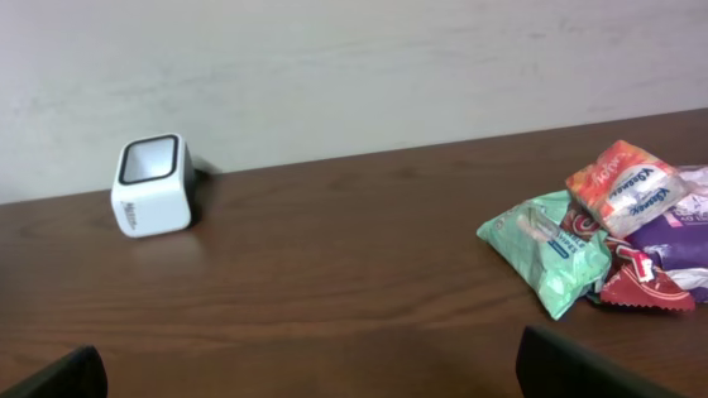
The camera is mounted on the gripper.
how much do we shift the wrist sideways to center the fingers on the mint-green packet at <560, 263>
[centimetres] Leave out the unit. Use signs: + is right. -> 18.8
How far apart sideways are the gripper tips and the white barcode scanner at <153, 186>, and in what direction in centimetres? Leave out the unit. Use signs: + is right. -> -17.2
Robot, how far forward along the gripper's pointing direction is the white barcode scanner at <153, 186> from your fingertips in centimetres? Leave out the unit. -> 37.8
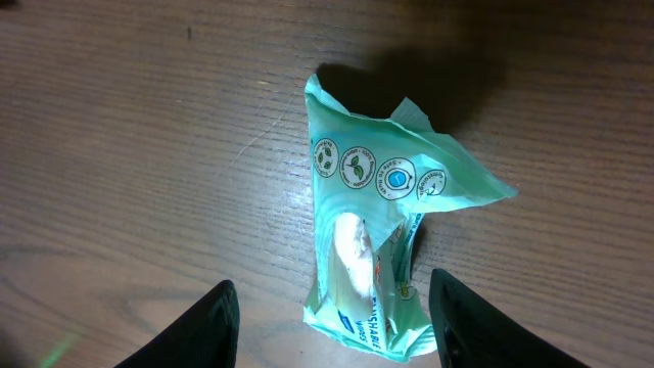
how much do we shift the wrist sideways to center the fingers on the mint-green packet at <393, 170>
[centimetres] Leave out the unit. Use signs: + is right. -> 2.2
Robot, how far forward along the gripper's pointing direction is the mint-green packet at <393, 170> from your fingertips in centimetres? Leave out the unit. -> 2.6
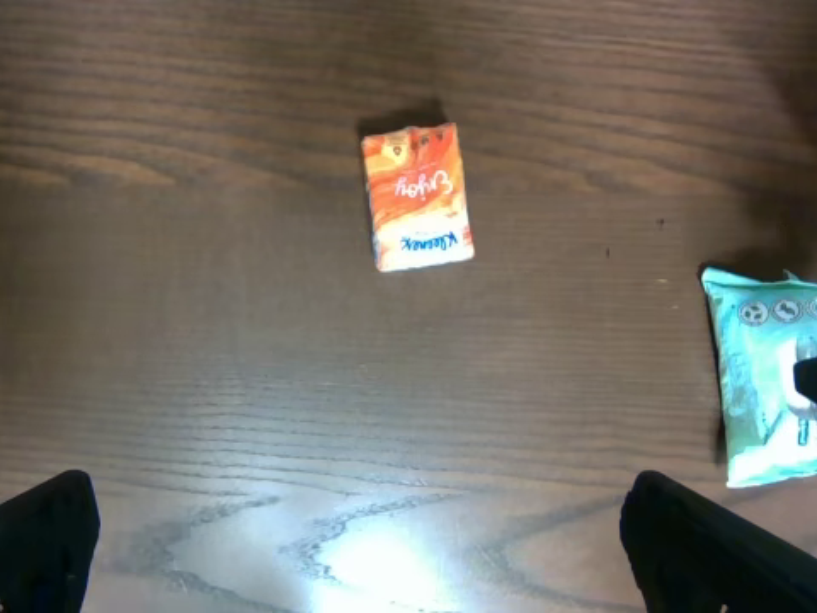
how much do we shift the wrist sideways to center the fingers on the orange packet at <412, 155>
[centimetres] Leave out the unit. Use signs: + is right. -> 2.9
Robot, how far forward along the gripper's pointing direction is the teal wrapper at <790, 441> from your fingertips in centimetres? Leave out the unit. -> 16.6
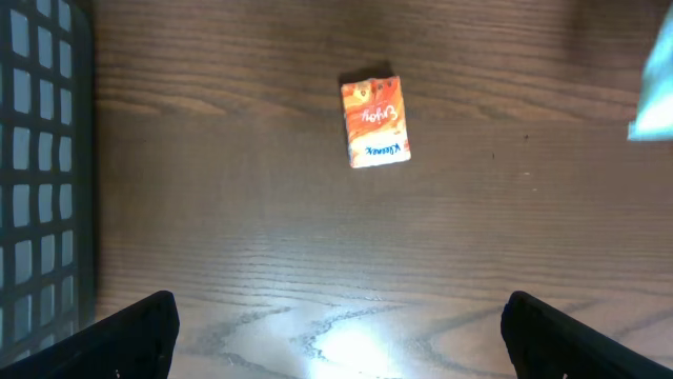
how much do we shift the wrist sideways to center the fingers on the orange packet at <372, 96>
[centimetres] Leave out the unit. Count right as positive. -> 2.9
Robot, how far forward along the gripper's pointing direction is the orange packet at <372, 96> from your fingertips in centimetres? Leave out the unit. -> 22.9
